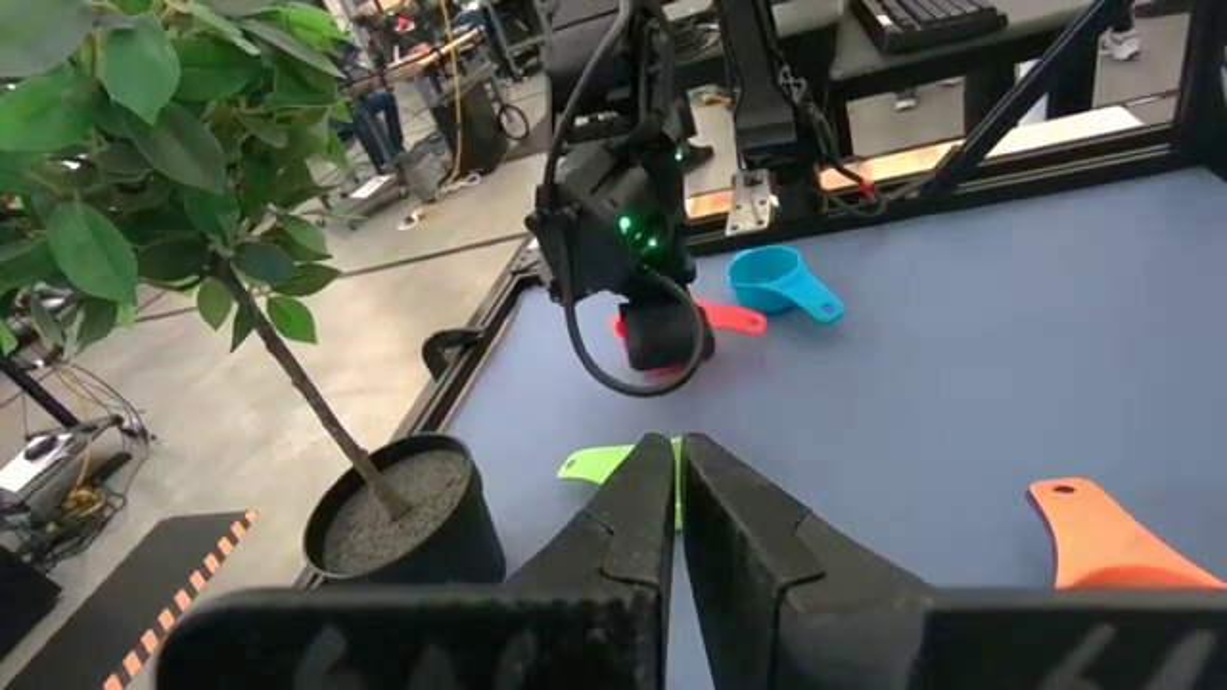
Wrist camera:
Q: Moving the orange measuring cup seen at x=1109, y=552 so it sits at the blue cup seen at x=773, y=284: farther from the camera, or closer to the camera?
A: farther
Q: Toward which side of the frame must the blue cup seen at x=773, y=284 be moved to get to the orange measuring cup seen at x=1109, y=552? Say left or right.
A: right
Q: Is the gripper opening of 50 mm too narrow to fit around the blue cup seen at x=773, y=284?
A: yes
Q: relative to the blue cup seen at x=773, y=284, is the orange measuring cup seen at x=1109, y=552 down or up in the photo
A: down
